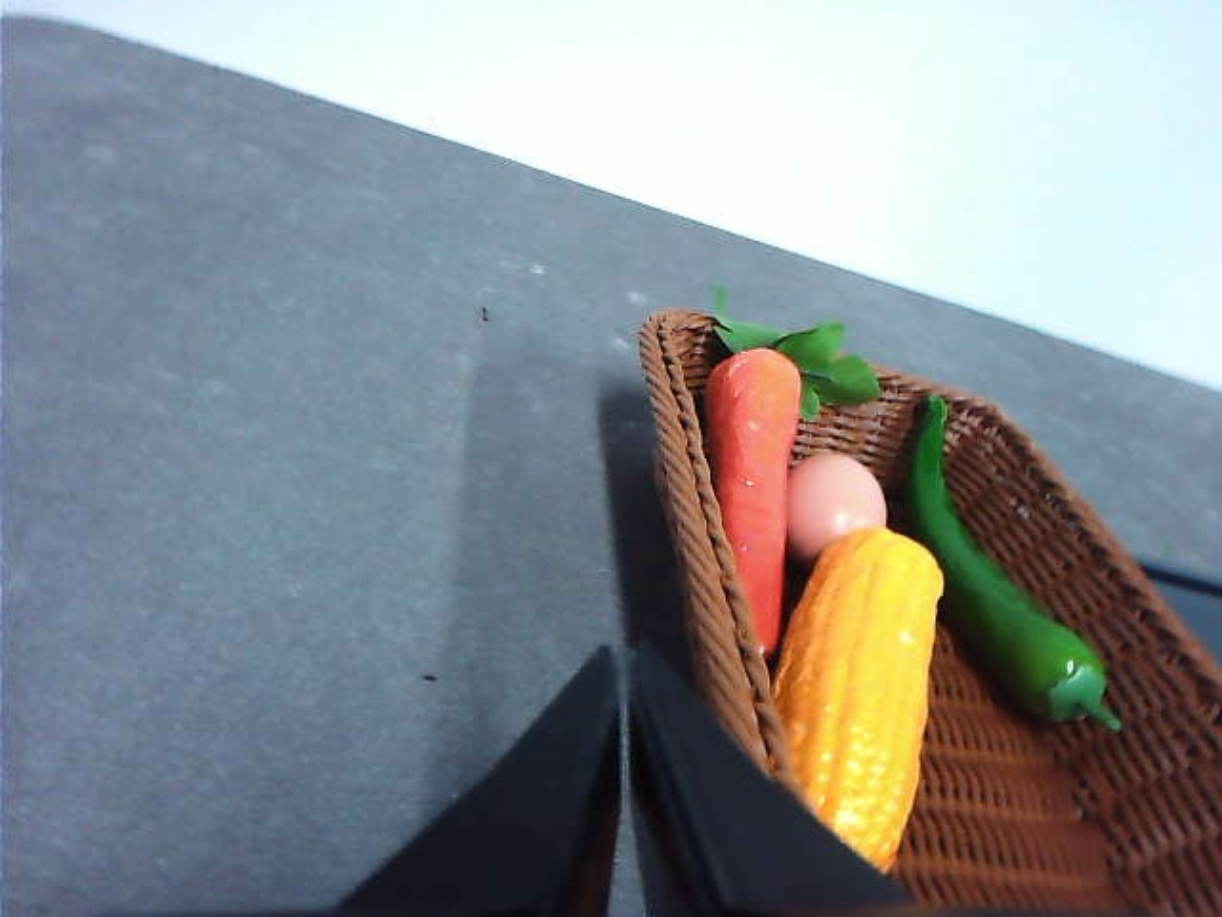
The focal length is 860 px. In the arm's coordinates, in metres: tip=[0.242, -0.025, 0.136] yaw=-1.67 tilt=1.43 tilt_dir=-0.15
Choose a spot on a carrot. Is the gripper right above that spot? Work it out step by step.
Carrot: at (755, 480)
Spot straight below the gripper: below the picture
Gap right in the picture ≈ 0.071 m
Gap up in the picture ≈ 0.191 m
Picture right, in the arm's axes = (cos(yaw), sin(yaw)) = (cos(-1.67), sin(-1.67)) = (-0.099, -0.995)
Picture up, in the arm's axes = (-sin(yaw), cos(yaw)) = (0.995, -0.099)
Move = gap right × picture right + gap up × picture up = 0.071 × (-0.099, -0.995) + 0.191 × (0.995, -0.099) = (0.183, -0.090) m
New position = tip + move = (0.242, -0.025) + (0.183, -0.090) = (0.425, -0.115) m
Length of the move = √(0.183² + (-0.090)²) = 0.204 m
Lined up (within 0.02 m)? 0.204 ≥ 0.02, so no
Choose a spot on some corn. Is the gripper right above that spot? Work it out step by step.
Corn: at (858, 690)
Spot straight below the gripper: below the picture
Gap right in the picture ≈ 0.089 m
Gap up in the picture ≈ 0.086 m
Picture right, in the arm's axes = (cos(yaw), sin(yaw)) = (cos(-1.67), sin(-1.67)) = (-0.099, -0.995)
Picture up, in the arm's axes = (-sin(yaw), cos(yaw)) = (0.995, -0.099)
Move = gap right × picture right + gap up × picture up = 0.089 × (-0.099, -0.995) + 0.086 × (0.995, -0.099) = (0.077, -0.097) m
New position = tip + move = (0.242, -0.025) + (0.077, -0.097) = (0.319, -0.122) m
Length of the move = √(0.077² + (-0.097)²) = 0.124 m
Lined up (within 0.02 m)? 0.124 ≥ 0.02, so no
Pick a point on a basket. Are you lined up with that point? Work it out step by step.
Basket: at (697, 554)
Spot straight below the gripper: below the picture
Gap right in the picture ≈ 0.039 m
Gap up in the picture ≈ 0.113 m
Picture right, in the arm's axes = (cos(yaw), sin(yaw)) = (cos(-1.67), sin(-1.67)) = (-0.099, -0.995)
Picture up, in the arm's axes = (-sin(yaw), cos(yaw)) = (0.995, -0.099)
Move = gap right × picture right + gap up × picture up = 0.039 × (-0.099, -0.995) + 0.113 × (0.995, -0.099) = (0.109, -0.050) m
New position = tip + move = (0.242, -0.025) + (0.109, -0.050) = (0.351, -0.075) m
Length of the move = √(0.109² + (-0.050)²) = 0.120 m
Lined up (within 0.02 m)? 0.120 ≥ 0.02, so no
